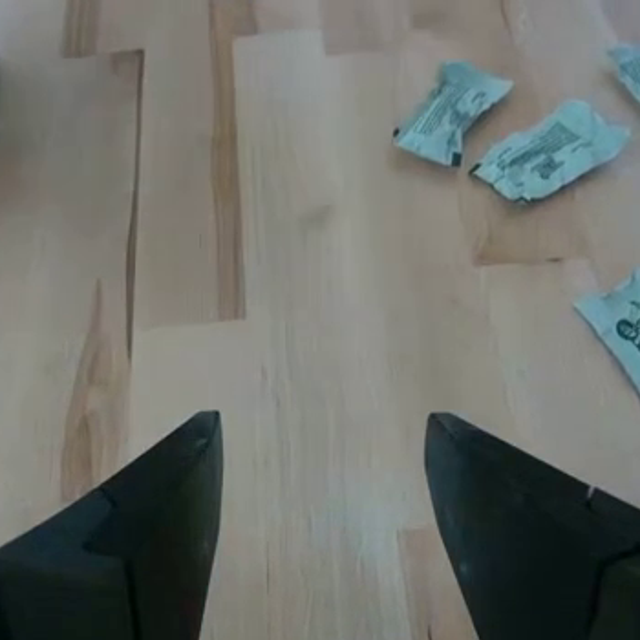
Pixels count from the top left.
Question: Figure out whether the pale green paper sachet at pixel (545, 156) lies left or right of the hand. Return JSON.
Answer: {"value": "right"}

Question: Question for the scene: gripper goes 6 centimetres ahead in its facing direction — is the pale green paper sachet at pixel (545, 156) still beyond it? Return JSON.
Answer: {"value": true}

